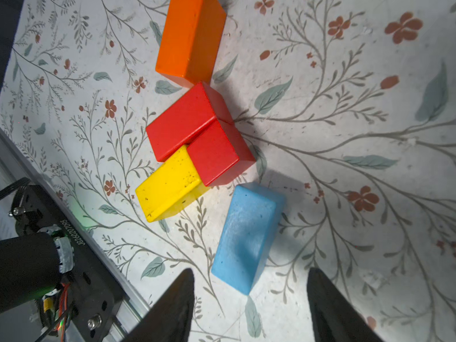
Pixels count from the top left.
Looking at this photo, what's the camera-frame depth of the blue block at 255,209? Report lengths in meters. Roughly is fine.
Depth: 0.11 meters.
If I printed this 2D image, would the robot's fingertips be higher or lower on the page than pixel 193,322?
In the 2D image, the robot's fingertips appear higher than pixel 193,322.
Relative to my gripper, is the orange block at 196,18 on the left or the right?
Left, I think.
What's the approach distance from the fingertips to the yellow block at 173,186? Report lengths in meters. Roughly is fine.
Around 0.05 meters forward.
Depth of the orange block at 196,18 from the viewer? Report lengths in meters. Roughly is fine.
0.13 meters.
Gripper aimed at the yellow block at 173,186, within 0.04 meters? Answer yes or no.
No
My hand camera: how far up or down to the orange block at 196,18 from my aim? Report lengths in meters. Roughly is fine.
Approximately 0.11 meters up.
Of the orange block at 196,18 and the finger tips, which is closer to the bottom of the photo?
The finger tips are nearer the bottom of the photo than the orange block at 196,18.
